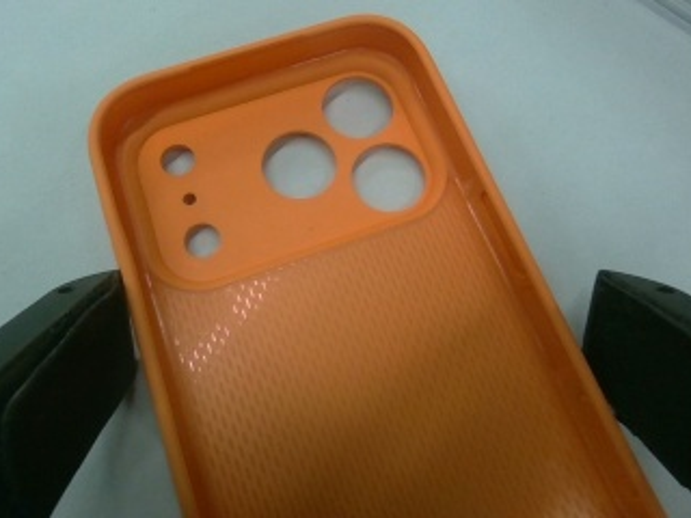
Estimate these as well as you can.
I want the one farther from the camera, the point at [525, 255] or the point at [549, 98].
The point at [549, 98].
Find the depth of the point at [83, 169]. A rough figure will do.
11 cm.
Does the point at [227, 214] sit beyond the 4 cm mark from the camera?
Yes.
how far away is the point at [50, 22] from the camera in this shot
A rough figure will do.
12 cm.
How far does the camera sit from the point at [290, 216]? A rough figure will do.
10 cm.
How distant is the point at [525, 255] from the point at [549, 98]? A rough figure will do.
5 cm.
